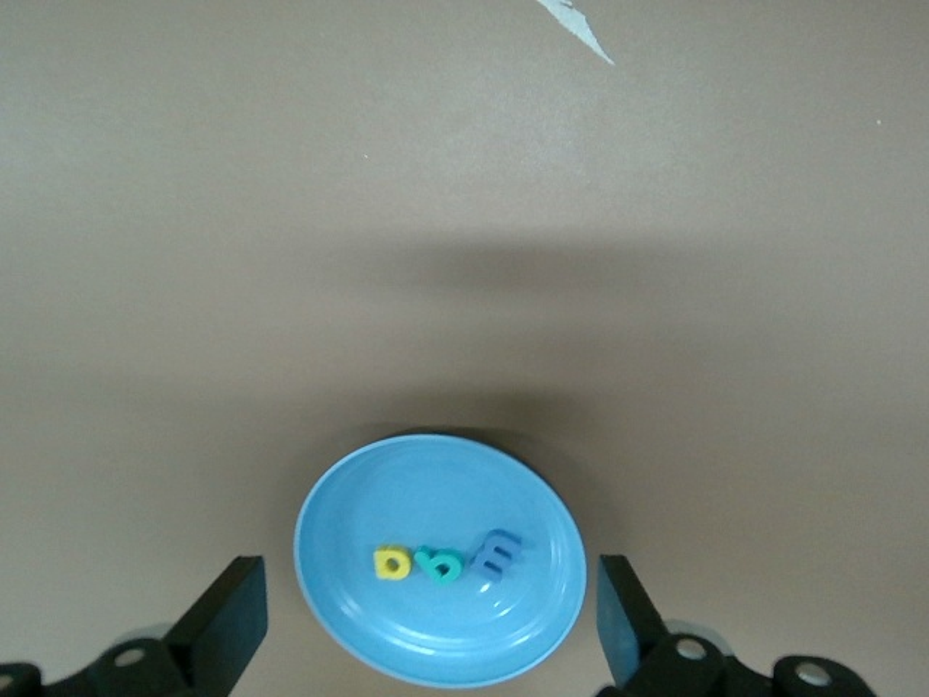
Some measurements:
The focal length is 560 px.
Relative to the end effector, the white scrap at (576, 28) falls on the right.
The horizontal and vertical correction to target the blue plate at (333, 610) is 3.5 inches left and 5.6 inches down.
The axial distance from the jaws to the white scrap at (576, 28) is 6.0 inches.
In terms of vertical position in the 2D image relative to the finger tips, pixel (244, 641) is further down.
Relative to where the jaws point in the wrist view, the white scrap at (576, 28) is 8.8 inches up.
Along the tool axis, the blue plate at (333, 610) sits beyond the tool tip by 8.9 inches.
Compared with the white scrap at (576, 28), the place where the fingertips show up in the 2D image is lower.
